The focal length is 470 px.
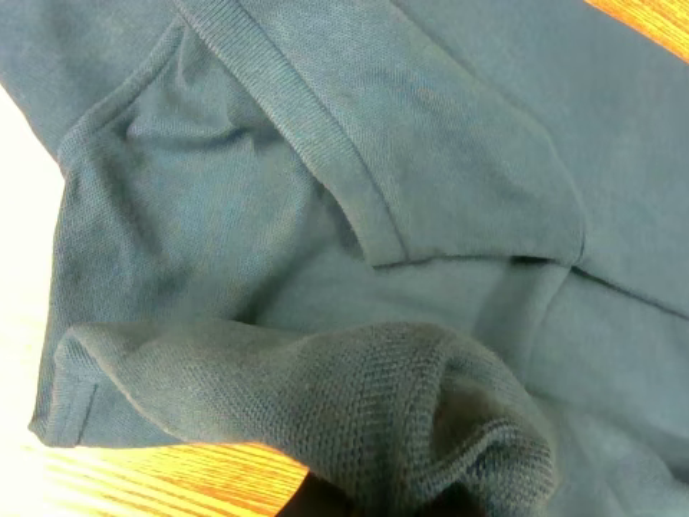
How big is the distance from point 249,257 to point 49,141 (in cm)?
9.7

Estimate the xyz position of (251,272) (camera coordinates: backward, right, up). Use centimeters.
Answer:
(-22.5, -4.3, -0.6)

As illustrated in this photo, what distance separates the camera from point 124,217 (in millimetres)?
217

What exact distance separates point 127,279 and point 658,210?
0.291m

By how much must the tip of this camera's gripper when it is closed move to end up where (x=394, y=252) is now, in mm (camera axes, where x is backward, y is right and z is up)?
(-136, 17, 37)

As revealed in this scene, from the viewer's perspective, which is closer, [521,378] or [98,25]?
[98,25]

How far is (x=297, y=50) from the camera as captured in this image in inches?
7.11

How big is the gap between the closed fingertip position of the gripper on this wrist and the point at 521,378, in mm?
176

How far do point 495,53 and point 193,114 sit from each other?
0.161 meters

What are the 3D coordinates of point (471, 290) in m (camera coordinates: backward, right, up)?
(-0.243, 0.068, -0.017)

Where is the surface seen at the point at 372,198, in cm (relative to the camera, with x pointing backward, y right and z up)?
(-21.8, 1.4, 2.8)

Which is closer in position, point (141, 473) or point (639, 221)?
point (141, 473)

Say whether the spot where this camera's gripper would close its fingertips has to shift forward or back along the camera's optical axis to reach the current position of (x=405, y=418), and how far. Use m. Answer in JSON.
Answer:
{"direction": "back", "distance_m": 0.018}

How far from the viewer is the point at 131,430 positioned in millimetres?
208

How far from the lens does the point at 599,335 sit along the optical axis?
0.835ft

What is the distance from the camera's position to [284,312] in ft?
0.747

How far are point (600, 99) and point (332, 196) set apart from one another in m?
0.169

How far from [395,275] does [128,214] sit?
12.7cm

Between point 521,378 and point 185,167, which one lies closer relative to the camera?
point 185,167

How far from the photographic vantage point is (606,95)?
0.257 m

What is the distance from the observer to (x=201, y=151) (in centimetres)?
22.2

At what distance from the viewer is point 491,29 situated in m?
0.247

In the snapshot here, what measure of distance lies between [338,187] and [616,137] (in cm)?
17.4

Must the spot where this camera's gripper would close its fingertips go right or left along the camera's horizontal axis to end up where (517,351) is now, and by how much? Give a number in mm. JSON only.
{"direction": "right", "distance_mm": 86}

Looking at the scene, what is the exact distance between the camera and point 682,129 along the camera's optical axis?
26.6 cm
